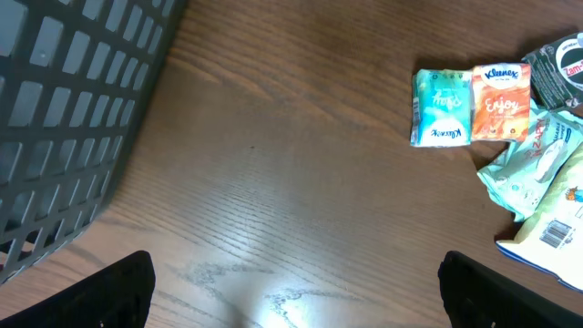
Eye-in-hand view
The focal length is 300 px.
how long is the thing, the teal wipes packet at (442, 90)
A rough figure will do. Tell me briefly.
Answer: It's about 3 inches long.
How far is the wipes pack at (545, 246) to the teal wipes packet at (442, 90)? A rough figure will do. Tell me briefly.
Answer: Roughly 7 inches in a straight line.
